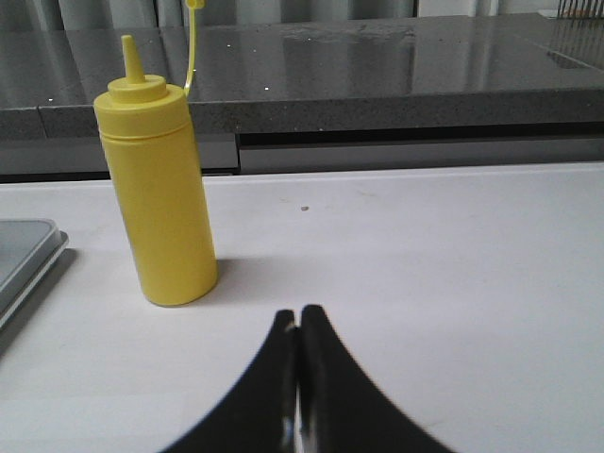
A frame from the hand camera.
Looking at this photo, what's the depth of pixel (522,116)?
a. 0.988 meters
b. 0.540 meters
b

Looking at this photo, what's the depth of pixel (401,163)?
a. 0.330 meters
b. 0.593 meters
b

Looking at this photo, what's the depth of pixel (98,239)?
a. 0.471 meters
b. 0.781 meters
a

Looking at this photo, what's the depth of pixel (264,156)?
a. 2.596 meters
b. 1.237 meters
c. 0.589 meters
c

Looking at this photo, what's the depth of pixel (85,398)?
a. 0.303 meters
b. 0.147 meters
a

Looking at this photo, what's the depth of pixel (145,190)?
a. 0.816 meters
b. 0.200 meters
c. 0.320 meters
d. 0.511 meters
c

